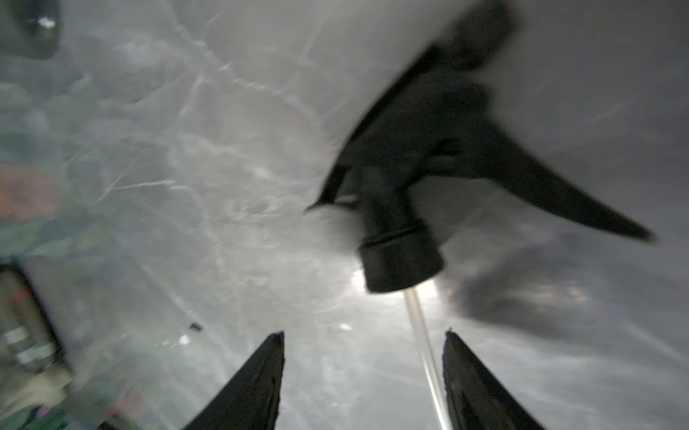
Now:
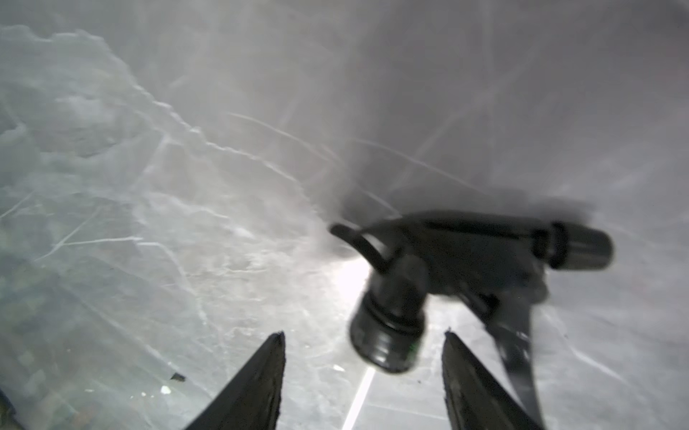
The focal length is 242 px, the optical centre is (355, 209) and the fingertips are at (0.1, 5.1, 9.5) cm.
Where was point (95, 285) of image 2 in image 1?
[134, 229]
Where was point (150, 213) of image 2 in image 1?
[181, 156]
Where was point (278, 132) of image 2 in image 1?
[300, 63]
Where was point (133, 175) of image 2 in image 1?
[170, 117]
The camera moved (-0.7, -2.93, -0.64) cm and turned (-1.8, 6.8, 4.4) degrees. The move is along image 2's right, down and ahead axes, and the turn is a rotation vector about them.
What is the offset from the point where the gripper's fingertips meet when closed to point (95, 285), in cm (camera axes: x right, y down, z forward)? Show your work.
In image 1: (134, 229)
Lens distortion: small, but non-square pixels can throw off triangulation
Depth by eye ~ 18.6 cm
Right of the camera ~ -20.1 cm
Down from the camera ~ 5.4 cm
From the fingertips = (right, down, depth) - fingertips = (-20.1, 5.4, 18.6) - (0.1, 5.1, 9.5) = (-20.2, 0.3, 9.1) cm
Is that point where the fingertips would close? no
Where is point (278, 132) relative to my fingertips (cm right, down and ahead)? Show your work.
In image 1: (300, 63)
Lens distortion: small
Without the rotation = (300, 63) rotated by (1.8, -6.8, -4.4) degrees = (255, 53)
Disparity in y = 53 - 132 = -79 px
Pixels from centre = 53 - 209 = -156 px
Depth = (focal length * move down - pixels from centre * move ahead) / disparity = (242 * (-2.93) - (-156) * (-0.64)) / (-79) = (-709.06 - 99.84) / (-79) = -808.9 / (-79) = 10.2 cm
Right of the camera ~ -3.3 cm
Down from the camera ~ -3.1 cm
From the fingertips = (right, down, depth) - fingertips = (-3.3, -3.1, 10.2) - (0.1, 5.1, 9.5) = (-3.4, -8.2, 0.7) cm
Is that point where the fingertips would close? no
